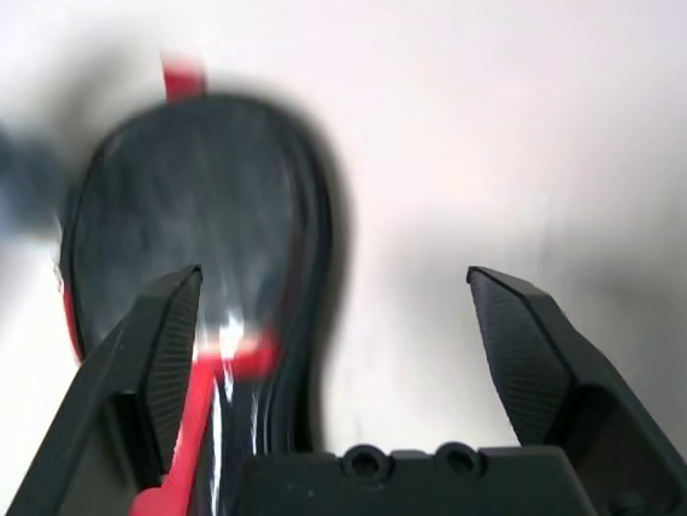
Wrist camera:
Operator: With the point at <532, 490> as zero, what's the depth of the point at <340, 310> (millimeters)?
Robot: ~193 mm
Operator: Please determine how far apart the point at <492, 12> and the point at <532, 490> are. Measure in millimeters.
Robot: ~240 mm
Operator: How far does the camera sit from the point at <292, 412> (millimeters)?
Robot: ~237 mm
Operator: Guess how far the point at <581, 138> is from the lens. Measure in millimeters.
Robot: ~215 mm
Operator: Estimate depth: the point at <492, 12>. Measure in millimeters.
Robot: ~239 mm
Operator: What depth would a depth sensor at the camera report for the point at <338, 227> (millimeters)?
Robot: ~260 mm
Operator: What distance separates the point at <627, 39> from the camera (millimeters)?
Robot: ~212 mm
